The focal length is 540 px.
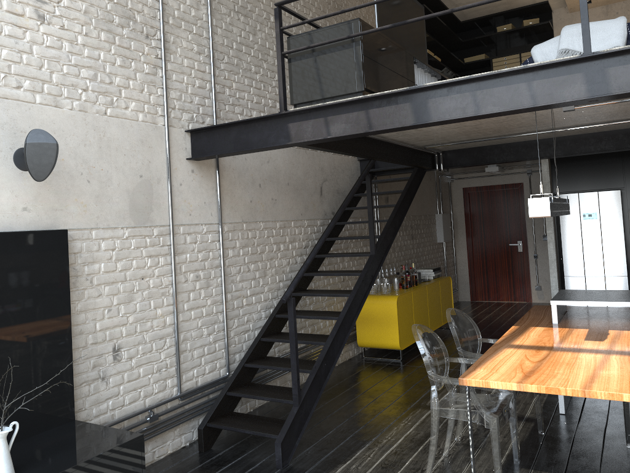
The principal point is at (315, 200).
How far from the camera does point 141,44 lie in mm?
4160

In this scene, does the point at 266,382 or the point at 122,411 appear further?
the point at 266,382

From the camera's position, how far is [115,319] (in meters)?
3.77

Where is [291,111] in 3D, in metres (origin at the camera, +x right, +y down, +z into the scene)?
(-0.17, -0.65, 3.95)

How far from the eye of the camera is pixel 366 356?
670cm

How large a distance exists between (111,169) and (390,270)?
14.7 feet

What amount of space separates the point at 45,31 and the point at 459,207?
8.67 metres

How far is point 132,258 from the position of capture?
3932mm

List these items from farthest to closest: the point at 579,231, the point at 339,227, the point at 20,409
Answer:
1. the point at 579,231
2. the point at 339,227
3. the point at 20,409

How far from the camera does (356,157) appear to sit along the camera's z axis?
23.8 ft

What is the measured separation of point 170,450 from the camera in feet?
13.5

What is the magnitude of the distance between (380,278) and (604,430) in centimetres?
374

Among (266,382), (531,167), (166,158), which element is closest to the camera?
(166,158)

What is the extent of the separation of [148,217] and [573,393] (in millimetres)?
3012

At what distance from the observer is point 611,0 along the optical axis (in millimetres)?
9261

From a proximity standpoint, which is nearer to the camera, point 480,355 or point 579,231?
point 480,355

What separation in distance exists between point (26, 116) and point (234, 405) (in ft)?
8.79

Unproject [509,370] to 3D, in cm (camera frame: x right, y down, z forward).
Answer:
(115, 100, 322)

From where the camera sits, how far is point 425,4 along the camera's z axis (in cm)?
919

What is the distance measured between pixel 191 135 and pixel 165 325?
1541 mm

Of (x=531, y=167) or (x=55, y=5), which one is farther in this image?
(x=531, y=167)

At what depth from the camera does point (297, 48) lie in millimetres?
3964

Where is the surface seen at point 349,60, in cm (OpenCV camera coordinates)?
(24, -98, 381)
